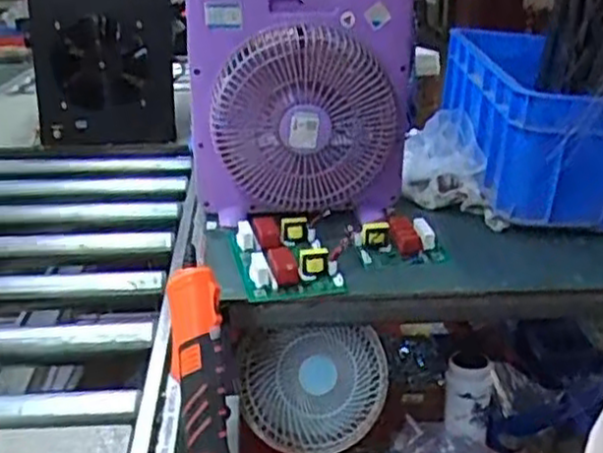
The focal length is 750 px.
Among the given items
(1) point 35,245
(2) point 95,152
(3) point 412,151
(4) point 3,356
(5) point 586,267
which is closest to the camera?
(4) point 3,356

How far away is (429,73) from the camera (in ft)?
7.425

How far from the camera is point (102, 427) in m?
0.694

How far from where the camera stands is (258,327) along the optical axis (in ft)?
3.069

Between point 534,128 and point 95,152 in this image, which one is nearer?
point 534,128

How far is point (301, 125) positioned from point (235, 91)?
0.326 ft

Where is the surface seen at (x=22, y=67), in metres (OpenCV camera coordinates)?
(-0.792, -0.451, 2.125)

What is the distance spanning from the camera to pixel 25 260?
3.612ft

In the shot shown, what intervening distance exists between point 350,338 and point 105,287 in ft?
1.113

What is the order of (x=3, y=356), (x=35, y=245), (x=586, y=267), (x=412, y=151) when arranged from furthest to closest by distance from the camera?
(x=412, y=151)
(x=35, y=245)
(x=586, y=267)
(x=3, y=356)

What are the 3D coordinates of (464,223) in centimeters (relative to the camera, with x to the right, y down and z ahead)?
(23.8, -0.5, 109.0)

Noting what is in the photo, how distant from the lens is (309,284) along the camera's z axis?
0.914 m

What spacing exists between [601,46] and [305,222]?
0.477m

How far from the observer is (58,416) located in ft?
2.501

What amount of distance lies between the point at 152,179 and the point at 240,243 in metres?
0.459

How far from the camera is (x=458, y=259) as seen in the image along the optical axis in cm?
98.2

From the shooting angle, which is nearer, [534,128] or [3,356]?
[3,356]

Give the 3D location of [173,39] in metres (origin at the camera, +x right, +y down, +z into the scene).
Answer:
(-0.337, -0.492, 1.971)

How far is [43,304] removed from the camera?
1019 millimetres

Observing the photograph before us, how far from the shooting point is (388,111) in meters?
1.074

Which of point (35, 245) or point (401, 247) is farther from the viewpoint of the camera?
point (35, 245)

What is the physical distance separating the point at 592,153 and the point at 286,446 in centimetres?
58.4

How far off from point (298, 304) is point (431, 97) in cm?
153.8
